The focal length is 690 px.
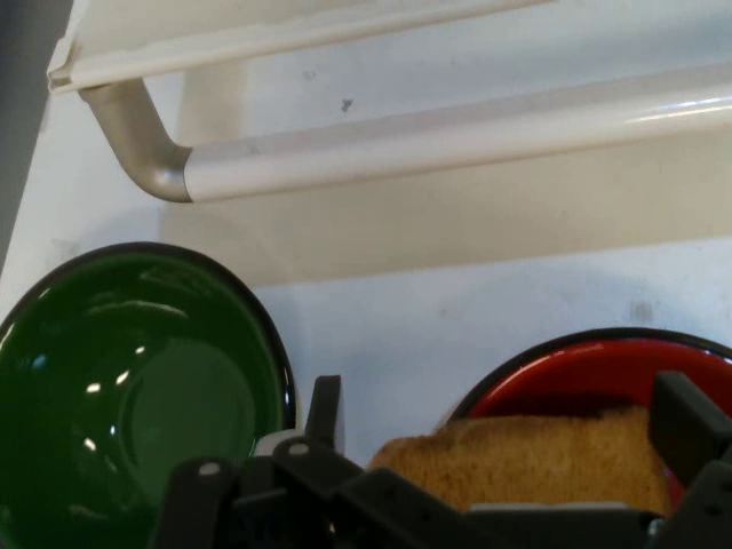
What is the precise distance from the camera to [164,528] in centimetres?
10.4

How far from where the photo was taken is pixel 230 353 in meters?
0.350

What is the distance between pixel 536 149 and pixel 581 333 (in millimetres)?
81

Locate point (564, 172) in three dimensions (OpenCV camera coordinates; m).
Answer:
(0.095, -0.049, 0.335)

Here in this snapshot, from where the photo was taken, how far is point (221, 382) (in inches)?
13.76

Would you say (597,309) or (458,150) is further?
(597,309)

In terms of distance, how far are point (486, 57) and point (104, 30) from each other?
19.8cm

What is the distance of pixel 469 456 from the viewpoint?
24.3 cm

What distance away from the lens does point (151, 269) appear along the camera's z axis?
32.5 centimetres

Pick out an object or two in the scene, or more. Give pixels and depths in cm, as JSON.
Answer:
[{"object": "toast slice", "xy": [538, 461], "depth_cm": 25.3}, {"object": "red bowl", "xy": [572, 371], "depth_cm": 26.4}]

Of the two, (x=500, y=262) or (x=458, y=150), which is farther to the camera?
(x=500, y=262)

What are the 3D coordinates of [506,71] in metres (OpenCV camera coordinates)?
(0.071, -0.103, 0.353)

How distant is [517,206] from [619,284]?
0.059 m

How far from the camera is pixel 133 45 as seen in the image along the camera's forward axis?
0.700 feet

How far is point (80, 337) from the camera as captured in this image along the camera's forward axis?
345 mm

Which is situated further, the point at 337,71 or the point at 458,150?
the point at 337,71

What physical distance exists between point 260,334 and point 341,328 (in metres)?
0.057

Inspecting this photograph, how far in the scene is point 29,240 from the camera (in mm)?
403
